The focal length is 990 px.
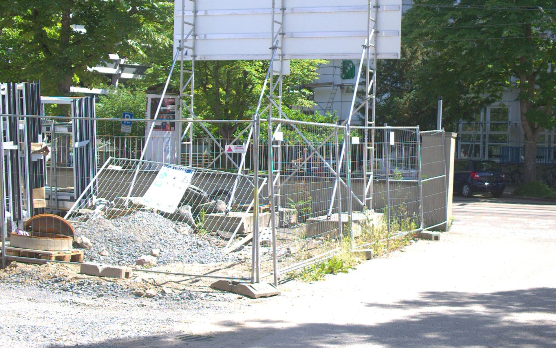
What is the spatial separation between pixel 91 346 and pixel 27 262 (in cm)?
437

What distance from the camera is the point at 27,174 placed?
589 inches

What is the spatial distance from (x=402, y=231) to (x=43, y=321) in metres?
9.14

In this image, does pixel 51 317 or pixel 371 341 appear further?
pixel 51 317

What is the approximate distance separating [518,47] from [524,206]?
672 centimetres

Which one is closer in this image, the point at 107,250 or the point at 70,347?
the point at 70,347

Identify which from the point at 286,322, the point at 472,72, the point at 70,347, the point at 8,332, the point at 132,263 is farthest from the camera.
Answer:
the point at 472,72

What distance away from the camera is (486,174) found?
37840 mm

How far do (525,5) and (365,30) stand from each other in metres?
17.5

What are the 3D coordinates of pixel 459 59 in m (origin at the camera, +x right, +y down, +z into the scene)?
(7.37, -4.43, 39.89)

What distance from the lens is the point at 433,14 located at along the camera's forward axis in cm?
3681

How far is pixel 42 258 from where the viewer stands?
12814 mm

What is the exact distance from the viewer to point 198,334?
8.82 m

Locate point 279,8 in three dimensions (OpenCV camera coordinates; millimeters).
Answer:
(69, -3328, 20544)

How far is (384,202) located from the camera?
20.1 meters

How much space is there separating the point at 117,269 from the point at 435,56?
3464 centimetres

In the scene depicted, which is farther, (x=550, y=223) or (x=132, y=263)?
(x=550, y=223)

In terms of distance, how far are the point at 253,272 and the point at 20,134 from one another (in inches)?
179

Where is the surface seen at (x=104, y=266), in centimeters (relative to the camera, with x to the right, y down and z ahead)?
(-202, 112, 1166)

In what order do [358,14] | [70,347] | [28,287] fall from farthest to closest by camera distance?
1. [358,14]
2. [28,287]
3. [70,347]

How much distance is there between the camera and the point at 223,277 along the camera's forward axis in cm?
1243

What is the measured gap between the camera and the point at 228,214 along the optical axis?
18380 millimetres

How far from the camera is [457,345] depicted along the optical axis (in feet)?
27.7
